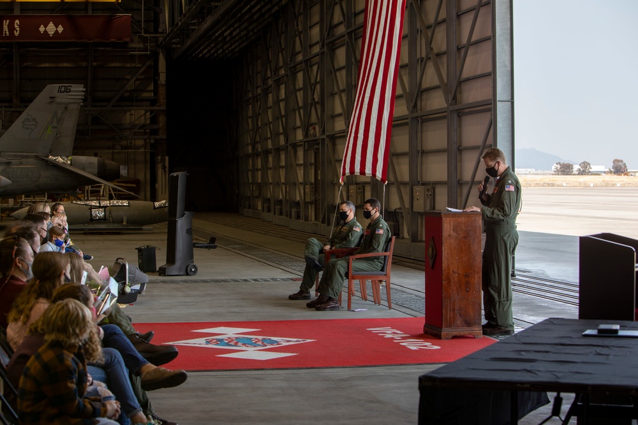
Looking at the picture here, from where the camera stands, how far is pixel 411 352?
19.0ft

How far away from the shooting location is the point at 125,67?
30.5 metres

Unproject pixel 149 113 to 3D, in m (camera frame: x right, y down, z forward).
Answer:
(-7.51, -4.41, 30.97)

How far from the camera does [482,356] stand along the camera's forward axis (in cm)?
290

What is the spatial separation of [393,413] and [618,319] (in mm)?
1402

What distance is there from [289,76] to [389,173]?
28.2 ft

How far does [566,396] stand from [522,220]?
19.5 metres

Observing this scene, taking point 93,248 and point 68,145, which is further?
point 68,145

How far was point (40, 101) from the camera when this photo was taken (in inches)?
798

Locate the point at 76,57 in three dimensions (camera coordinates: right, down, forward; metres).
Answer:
(-10.43, -6.71, 30.11)

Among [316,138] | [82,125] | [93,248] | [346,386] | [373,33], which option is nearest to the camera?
[346,386]

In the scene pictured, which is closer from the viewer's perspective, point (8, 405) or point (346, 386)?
point (8, 405)

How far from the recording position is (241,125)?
30.3 meters

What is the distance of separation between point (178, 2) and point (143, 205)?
9.29m

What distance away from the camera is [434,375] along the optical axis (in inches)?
101

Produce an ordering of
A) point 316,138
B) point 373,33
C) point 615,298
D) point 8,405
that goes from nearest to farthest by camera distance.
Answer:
point 8,405 → point 615,298 → point 373,33 → point 316,138

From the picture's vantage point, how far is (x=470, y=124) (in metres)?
11.8

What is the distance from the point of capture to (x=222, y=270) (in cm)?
1182

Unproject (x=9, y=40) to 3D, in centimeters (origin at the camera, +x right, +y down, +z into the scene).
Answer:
(-1178, -657, 2664)

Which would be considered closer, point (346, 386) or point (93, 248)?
point (346, 386)

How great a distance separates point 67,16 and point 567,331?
88.8 ft

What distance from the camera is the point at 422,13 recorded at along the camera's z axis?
13367 mm

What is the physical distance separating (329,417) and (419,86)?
10.0 metres
